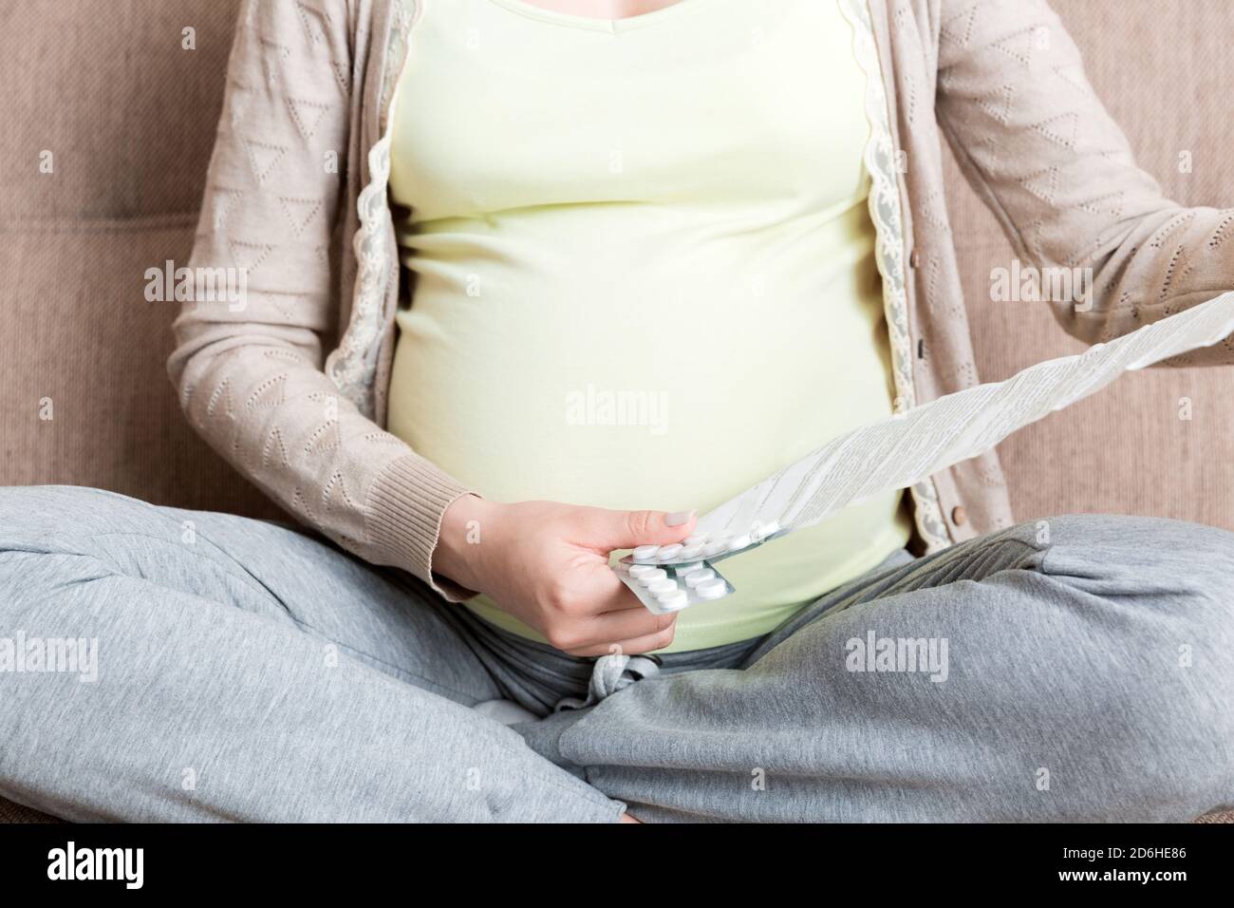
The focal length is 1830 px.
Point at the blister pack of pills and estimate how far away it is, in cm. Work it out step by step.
Position in the image: (708, 545)
Edges: (630, 561), (786, 530)
Size in the image = √((786 − 630)² + (561 − 530)²) = 159 px
True size ≈ 8.3 cm
Distance from the camera = focal length × true size / size in the image = 1830 × 8.3 / 159 = 95.5 cm
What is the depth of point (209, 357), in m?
1.265
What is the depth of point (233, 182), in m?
1.271
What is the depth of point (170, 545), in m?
1.128
